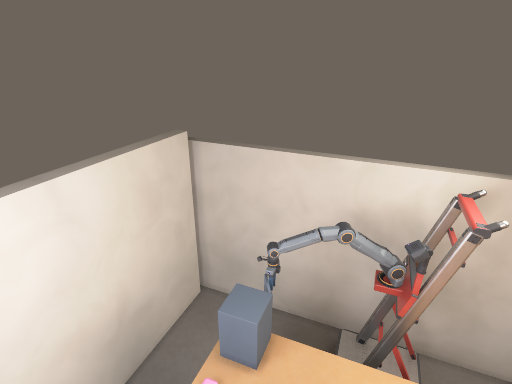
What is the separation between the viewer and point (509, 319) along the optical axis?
2.148 metres

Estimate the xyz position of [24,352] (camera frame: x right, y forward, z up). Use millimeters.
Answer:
(-1161, 1518, -805)

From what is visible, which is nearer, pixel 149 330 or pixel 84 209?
pixel 84 209

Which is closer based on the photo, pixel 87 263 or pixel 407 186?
pixel 87 263

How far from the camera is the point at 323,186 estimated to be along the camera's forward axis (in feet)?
7.565

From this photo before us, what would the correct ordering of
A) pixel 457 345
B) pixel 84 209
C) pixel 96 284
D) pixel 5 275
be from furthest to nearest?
pixel 457 345
pixel 96 284
pixel 84 209
pixel 5 275

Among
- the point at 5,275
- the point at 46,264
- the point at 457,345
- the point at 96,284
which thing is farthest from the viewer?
the point at 457,345

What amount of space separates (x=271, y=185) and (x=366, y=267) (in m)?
1.006

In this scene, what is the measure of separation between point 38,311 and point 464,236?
2.152 m

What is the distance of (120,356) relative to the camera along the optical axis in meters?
2.190

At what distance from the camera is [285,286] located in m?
2.825

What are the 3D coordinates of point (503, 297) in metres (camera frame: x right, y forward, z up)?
(1.723, 2.107, -0.735)

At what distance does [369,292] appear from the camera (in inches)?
98.55

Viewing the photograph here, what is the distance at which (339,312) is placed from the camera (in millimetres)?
2699

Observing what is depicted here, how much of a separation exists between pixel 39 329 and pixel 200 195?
5.030 ft

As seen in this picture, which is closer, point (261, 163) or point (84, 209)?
point (84, 209)

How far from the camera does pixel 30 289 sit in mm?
1493

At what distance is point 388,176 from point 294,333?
5.301 feet

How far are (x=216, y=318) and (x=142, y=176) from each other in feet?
5.146

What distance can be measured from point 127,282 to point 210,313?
105.9cm

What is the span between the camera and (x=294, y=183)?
238.9 centimetres

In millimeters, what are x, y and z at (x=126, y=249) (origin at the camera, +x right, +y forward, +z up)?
(-885, 2067, -393)

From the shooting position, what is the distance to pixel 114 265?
6.523 feet
